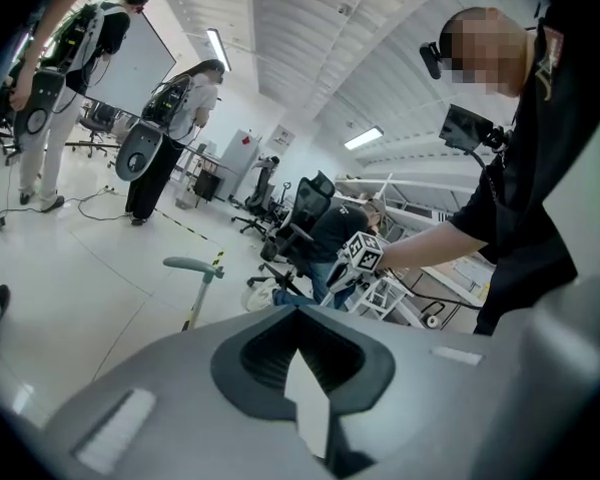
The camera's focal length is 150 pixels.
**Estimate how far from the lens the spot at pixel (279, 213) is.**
268.3 cm

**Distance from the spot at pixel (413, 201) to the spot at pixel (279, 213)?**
228.3 cm

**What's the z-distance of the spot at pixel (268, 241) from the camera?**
192.2 cm

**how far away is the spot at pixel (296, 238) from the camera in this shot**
115.2 cm

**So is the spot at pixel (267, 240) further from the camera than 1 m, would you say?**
Yes

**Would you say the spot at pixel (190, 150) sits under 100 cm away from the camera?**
No

